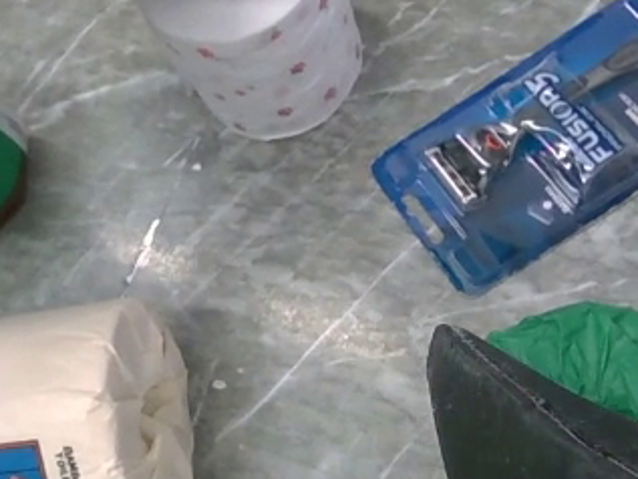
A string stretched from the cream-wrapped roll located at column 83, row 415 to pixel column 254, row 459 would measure 0.121 meters.
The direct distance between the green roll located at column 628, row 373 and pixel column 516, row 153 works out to 0.178 meters.
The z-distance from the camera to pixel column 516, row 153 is 0.460 meters.
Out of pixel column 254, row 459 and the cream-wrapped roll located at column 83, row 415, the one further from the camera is pixel column 254, row 459.
